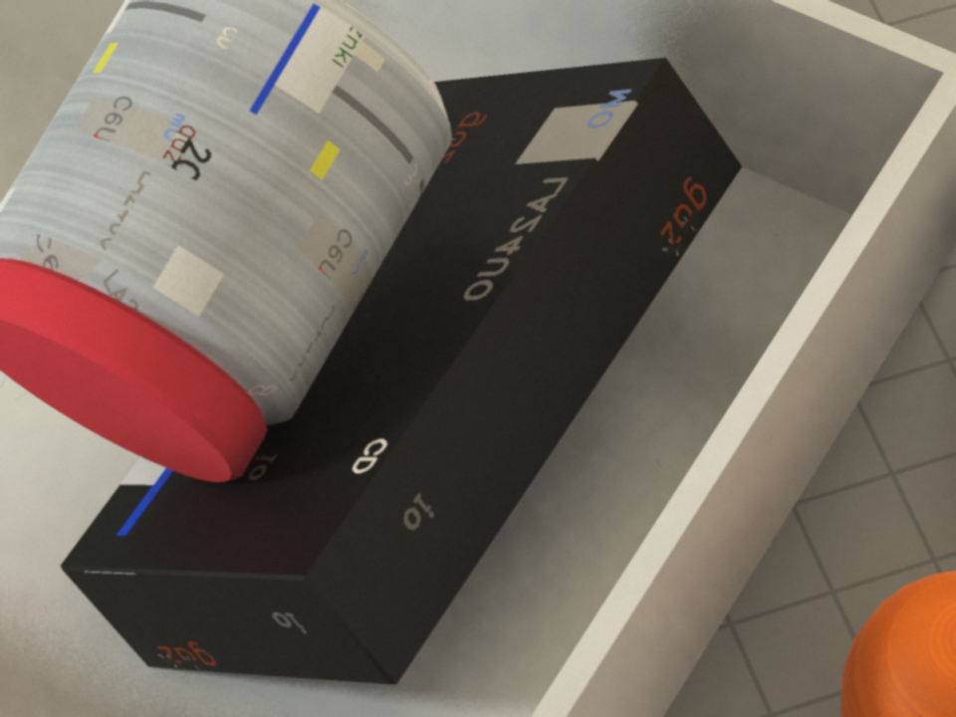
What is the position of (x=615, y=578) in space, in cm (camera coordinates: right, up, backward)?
(3.4, -5.4, -92.1)

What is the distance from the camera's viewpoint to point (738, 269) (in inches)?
38.32

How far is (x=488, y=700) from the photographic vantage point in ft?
2.96

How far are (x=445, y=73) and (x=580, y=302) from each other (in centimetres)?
14.6

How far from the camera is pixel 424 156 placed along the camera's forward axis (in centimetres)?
86.7

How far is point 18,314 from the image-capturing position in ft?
2.72

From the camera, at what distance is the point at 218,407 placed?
32.92 inches

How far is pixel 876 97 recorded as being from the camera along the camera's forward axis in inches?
36.95

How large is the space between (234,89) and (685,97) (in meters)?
0.13

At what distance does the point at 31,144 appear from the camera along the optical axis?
1.00 metres

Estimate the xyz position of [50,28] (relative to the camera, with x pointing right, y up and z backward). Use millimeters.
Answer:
(-117, 91, -1025)

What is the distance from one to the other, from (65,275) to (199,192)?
0.04m

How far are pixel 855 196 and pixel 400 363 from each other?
0.535ft

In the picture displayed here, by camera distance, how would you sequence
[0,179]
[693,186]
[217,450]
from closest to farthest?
[217,450], [693,186], [0,179]

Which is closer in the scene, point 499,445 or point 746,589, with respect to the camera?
point 499,445

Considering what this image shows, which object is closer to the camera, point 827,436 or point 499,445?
point 499,445

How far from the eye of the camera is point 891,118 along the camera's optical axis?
37.08 inches
